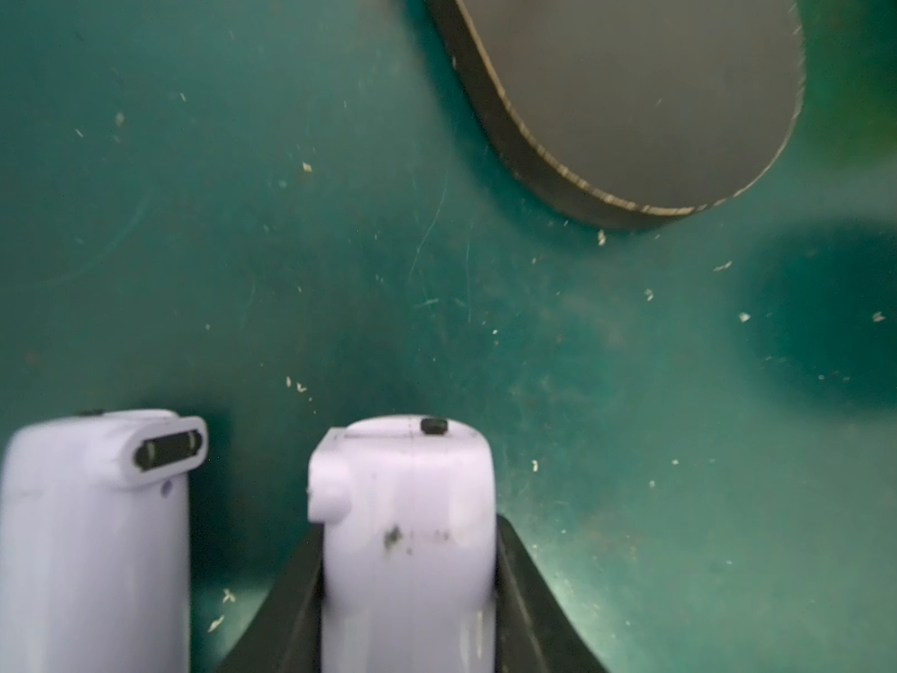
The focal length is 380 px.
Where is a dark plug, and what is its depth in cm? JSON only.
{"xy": [166, 452], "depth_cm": 9.1}
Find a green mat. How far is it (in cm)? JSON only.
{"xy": [223, 232], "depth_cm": 11.8}
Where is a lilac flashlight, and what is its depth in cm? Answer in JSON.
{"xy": [406, 484], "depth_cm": 7.2}
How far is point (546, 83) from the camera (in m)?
0.12
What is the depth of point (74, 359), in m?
0.11
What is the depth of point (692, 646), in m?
0.13
